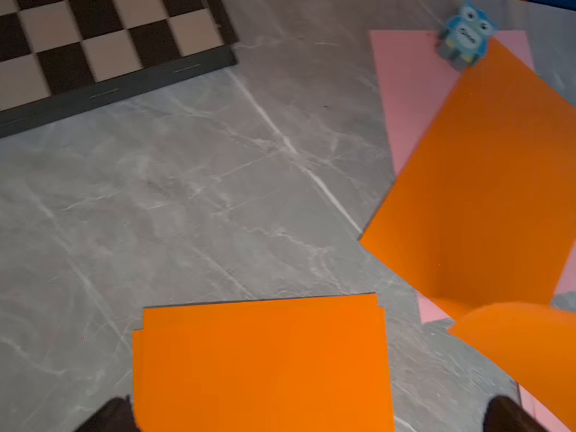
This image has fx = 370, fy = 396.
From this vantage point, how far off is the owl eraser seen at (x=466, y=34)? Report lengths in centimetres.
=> 41.3
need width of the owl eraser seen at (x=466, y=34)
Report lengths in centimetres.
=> 5.5
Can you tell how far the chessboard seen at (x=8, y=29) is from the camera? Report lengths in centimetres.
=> 28.8
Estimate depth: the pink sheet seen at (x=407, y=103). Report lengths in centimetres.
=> 40.1
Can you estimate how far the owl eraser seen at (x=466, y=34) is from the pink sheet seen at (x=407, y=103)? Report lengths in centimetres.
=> 10.4
